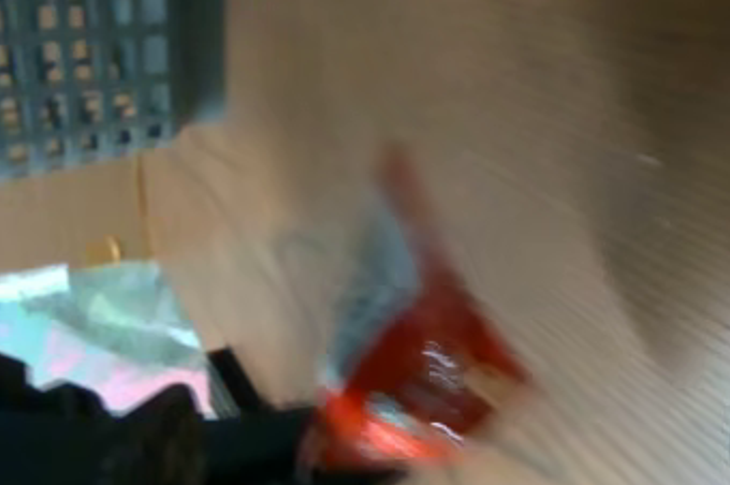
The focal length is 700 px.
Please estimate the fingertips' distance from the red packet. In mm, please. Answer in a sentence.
The distance from the fingertips to the red packet is 16 mm.

